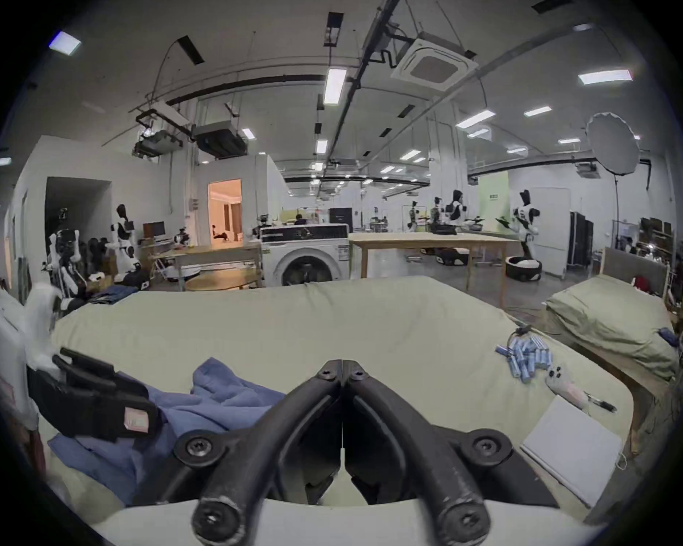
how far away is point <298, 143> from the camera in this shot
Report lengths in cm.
758 cm
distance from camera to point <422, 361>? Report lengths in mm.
392 mm
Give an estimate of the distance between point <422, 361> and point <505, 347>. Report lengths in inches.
9 in
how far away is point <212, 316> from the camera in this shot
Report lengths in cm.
61 cm
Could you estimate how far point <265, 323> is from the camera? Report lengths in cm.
58 cm
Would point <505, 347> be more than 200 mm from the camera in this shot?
Yep
